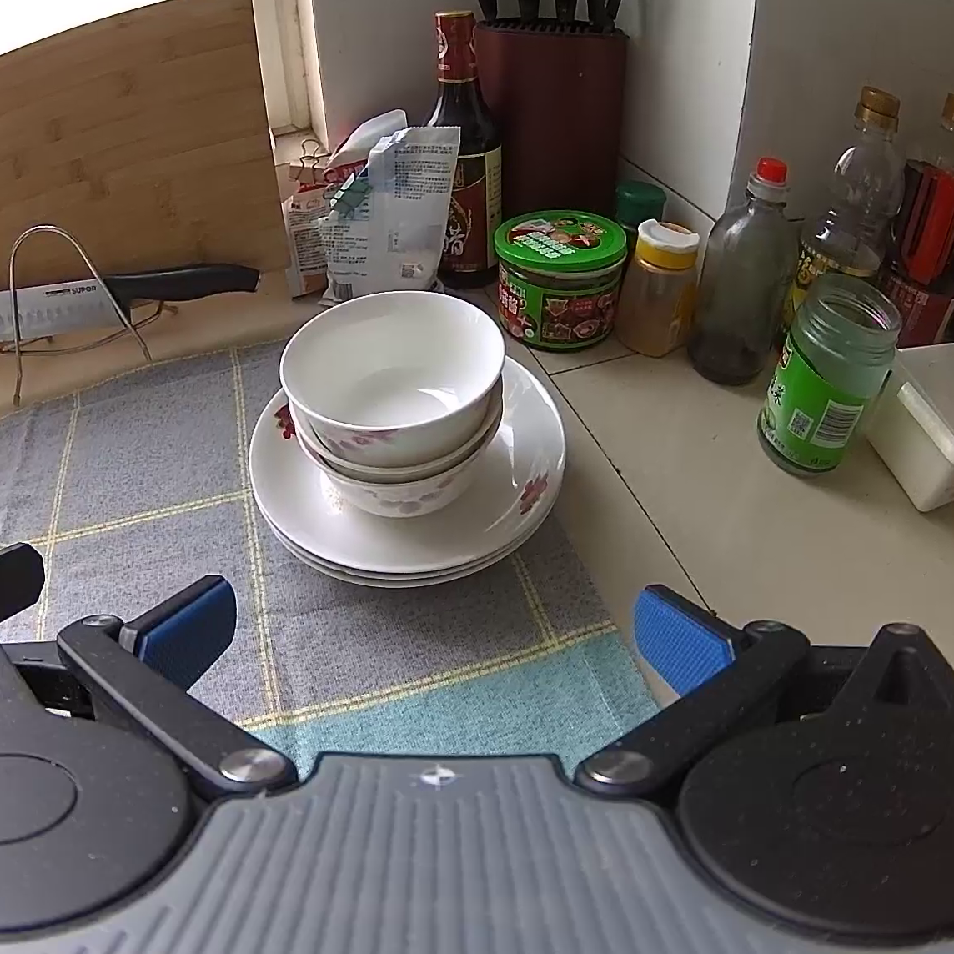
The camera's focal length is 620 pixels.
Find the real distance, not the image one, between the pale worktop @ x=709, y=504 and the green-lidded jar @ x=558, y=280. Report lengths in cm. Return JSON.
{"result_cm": 18.8}

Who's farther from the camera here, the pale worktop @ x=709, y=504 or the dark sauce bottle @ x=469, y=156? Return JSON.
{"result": "dark sauce bottle"}

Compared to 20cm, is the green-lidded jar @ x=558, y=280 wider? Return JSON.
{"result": false}

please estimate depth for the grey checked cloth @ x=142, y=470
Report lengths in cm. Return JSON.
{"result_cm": 40.4}

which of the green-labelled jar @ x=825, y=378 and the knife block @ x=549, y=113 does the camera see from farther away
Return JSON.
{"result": "knife block"}

